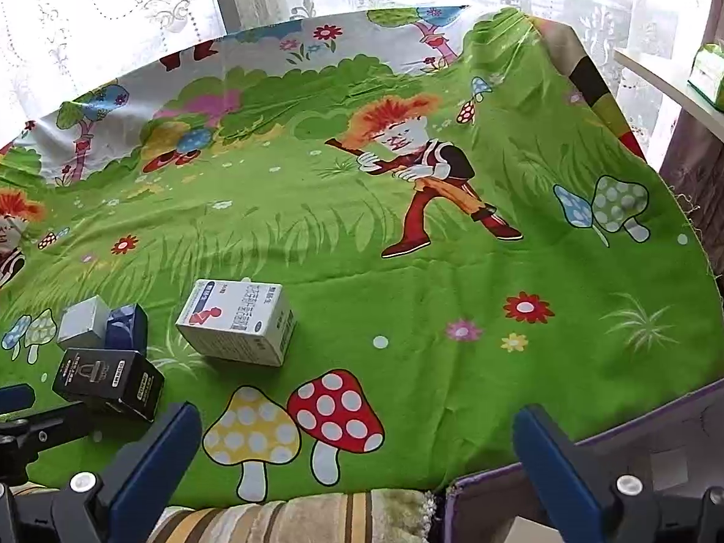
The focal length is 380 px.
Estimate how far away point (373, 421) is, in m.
0.214
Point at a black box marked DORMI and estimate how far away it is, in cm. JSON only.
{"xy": [107, 381], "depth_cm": 20.6}
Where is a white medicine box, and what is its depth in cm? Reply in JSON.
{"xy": [236, 322], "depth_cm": 22.2}
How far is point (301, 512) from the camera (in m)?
0.160
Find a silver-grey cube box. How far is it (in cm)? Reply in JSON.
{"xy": [82, 322], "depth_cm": 25.2}
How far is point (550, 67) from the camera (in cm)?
28.9
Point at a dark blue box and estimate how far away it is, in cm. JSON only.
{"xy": [126, 325], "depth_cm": 25.6}
